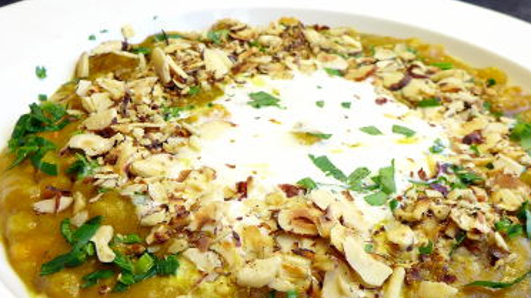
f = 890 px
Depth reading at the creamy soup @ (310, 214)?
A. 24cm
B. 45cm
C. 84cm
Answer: A. 24cm
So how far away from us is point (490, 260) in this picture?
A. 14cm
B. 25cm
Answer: B. 25cm
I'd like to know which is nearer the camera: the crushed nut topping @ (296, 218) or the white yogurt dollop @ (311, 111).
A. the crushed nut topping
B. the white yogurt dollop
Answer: A. the crushed nut topping
